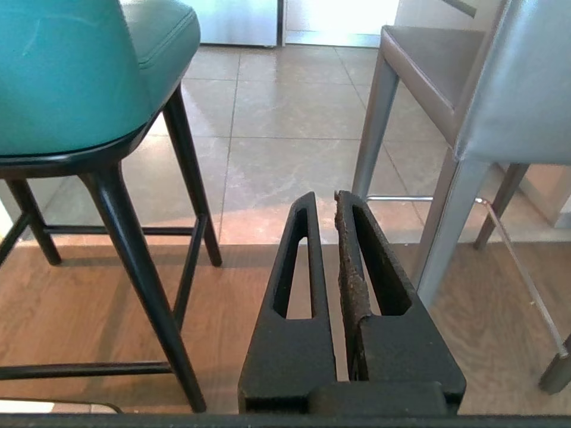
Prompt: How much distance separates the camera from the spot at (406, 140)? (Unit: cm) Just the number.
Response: 150.4

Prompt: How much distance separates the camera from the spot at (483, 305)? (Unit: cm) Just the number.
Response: 91.2

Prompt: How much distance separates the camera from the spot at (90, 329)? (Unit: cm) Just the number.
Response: 81.8

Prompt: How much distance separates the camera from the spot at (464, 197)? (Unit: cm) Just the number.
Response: 45.9

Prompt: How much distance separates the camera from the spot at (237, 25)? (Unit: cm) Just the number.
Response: 217.1

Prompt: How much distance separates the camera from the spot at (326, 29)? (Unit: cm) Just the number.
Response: 228.8

